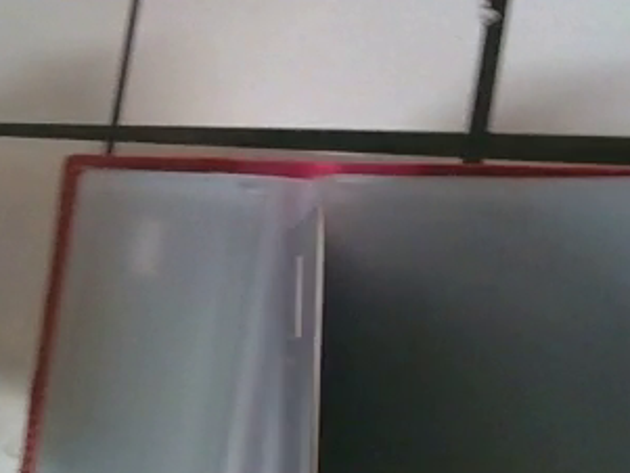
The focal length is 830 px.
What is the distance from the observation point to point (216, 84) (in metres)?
0.169

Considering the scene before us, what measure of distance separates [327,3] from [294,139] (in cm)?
2.5

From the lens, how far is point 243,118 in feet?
0.531

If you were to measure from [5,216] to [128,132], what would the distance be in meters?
0.058

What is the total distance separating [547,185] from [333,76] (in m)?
0.052

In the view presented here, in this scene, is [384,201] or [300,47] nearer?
[384,201]

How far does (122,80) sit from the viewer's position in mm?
194

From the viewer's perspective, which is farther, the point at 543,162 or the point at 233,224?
the point at 233,224

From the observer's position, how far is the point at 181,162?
0.167 metres

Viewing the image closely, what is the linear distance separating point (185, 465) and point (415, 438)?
5.0 centimetres

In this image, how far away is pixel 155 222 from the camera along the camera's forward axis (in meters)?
0.160

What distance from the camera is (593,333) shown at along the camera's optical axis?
10.0 centimetres

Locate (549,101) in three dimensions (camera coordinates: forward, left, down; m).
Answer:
(0.118, -0.033, -0.019)

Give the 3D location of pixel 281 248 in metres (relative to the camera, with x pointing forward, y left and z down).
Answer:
(0.137, 0.006, 0.002)

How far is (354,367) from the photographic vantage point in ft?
0.406

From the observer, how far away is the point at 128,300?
0.163m

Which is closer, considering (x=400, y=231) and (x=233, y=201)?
(x=400, y=231)
